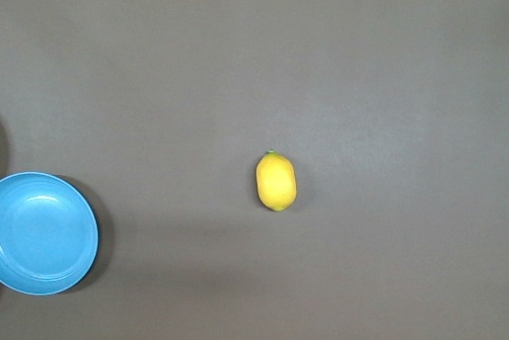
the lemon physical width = 0.058 metres
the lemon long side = 0.092 metres
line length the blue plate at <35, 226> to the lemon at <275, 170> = 0.404 metres
